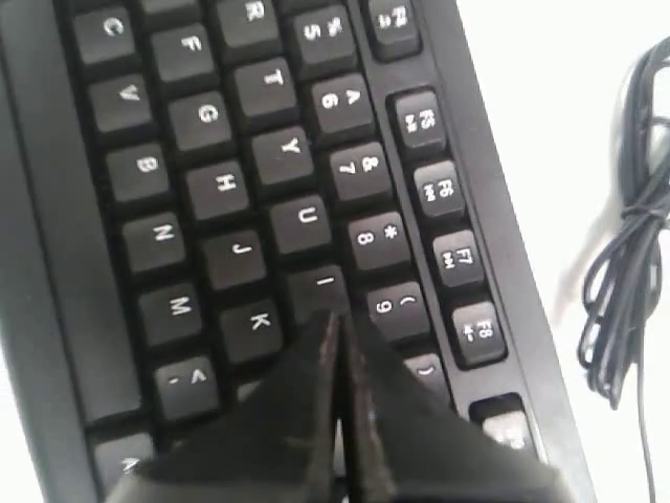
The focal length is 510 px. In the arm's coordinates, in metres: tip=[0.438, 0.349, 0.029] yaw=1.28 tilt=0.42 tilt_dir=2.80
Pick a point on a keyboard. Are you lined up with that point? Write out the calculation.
Keyboard: pixel (188, 178)
Where the gripper would land: (337, 364)
Offset right in the picture ≈ -0.039 m
Offset up in the picture ≈ 0.048 m
Picture right, in the arm's axes = (cos(yaw), sin(yaw)) = (cos(1.28), sin(1.28)) = (0.287, 0.958)
Picture up, in the arm's axes = (-sin(yaw), cos(yaw)) = (-0.958, 0.287)
Move = offset right × picture right + offset up × picture up = -0.039 × (0.287, 0.958) + 0.048 × (-0.958, 0.287) = (-0.057, -0.024) m
New position = tip + move = (0.438, 0.349) + (-0.057, -0.024) = (0.381, 0.325) m
Length of the move = √((-0.057)² + (-0.024)²) = 0.062 m
Lined up (within 0.02 m)? 0.062 ≥ 0.02, so no
